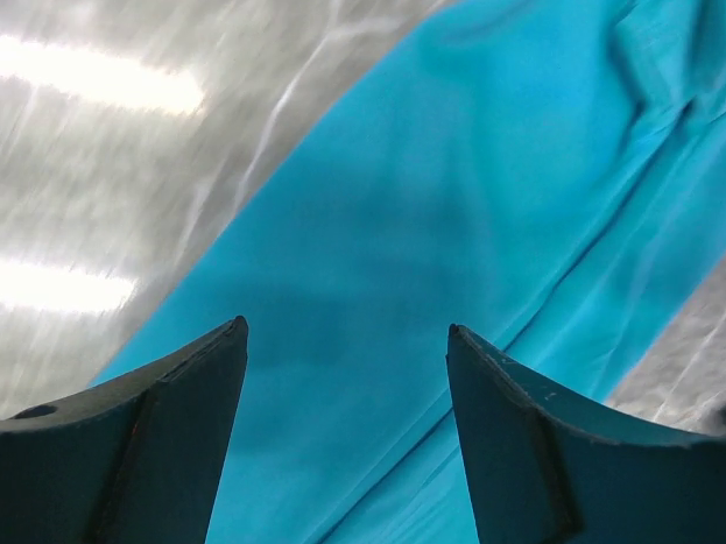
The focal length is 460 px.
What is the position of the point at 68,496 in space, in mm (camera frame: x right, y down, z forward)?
(-40, 31, 62)

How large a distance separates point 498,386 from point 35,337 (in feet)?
0.536

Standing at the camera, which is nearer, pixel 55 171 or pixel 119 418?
pixel 119 418

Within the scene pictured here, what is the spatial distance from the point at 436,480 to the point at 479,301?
9.9cm

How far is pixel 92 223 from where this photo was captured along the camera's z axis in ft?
0.530

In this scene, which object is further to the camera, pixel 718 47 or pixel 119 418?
pixel 718 47

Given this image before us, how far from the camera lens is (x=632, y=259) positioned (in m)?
0.240

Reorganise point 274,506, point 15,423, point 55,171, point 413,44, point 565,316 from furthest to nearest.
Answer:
point 565,316 > point 274,506 > point 413,44 > point 55,171 > point 15,423

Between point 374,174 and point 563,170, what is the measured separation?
0.094 meters

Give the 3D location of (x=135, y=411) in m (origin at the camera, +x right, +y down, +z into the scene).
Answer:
(-0.040, 0.024, 0.079)

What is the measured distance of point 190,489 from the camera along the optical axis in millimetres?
103

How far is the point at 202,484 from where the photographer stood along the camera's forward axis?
11.1 cm

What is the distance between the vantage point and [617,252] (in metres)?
0.236

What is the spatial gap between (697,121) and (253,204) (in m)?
0.223

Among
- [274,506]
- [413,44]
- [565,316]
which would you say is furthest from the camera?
[565,316]

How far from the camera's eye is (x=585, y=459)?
0.057m

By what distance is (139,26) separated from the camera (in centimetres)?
15.2

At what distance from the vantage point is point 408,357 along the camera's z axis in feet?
0.688

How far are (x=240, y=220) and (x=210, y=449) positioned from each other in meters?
0.089

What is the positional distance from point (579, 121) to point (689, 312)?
0.487ft

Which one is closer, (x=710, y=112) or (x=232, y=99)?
(x=232, y=99)

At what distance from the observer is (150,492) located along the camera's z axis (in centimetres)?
8.4

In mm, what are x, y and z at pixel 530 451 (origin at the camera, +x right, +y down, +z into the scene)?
(28, 30, 75)
